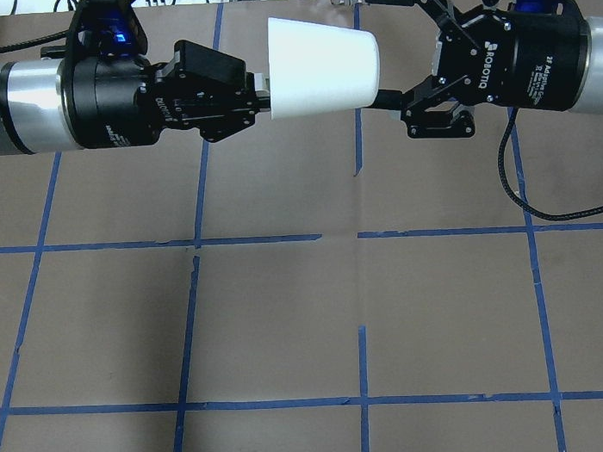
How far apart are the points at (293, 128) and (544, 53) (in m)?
0.563
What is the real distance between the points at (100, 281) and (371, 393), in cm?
42.5
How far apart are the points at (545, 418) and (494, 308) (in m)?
0.156
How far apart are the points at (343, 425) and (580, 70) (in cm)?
51.6
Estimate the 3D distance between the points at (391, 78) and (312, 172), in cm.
21.6
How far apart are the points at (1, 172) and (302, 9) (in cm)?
57.5
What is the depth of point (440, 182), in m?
0.911
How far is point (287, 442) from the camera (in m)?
0.770
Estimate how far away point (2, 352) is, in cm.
84.1
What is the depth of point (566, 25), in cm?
45.8
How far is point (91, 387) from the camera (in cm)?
80.7
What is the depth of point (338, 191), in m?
0.916
